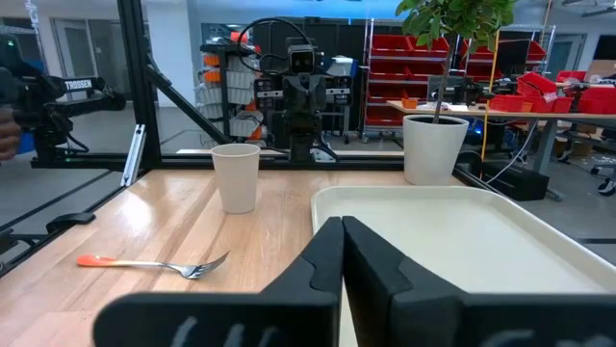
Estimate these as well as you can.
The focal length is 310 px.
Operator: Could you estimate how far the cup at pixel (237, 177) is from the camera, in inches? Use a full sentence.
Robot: The cup at pixel (237, 177) lies at roughly 19.6 inches from the camera.
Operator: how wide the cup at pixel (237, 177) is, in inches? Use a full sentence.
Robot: A gripper closing on the cup at pixel (237, 177) needs an opening of about 2.6 inches.
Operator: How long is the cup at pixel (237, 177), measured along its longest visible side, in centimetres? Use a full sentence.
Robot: A ruler laid along the cup at pixel (237, 177) would read about 12.0 centimetres.
